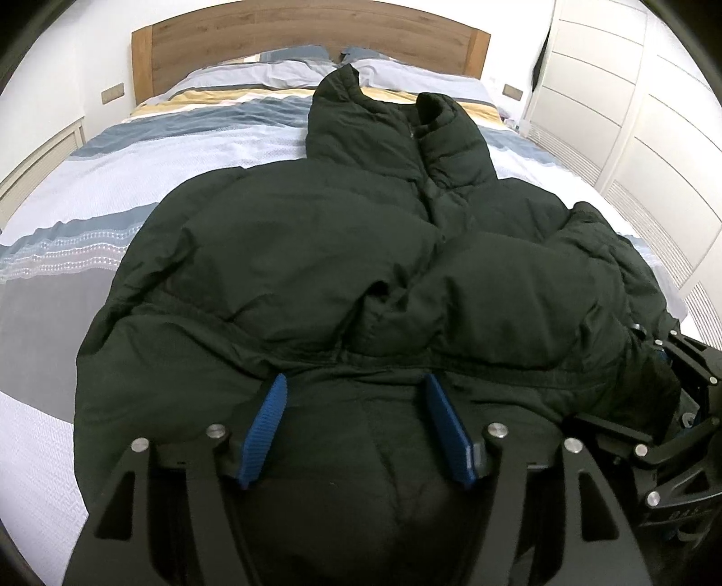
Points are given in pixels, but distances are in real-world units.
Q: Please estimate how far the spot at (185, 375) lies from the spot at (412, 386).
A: 9.4 centimeters
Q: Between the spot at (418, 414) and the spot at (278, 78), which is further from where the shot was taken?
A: the spot at (278, 78)
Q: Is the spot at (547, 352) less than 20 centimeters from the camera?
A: yes
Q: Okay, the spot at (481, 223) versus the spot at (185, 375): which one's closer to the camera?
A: the spot at (185, 375)
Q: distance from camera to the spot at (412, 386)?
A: 10.9 centimeters
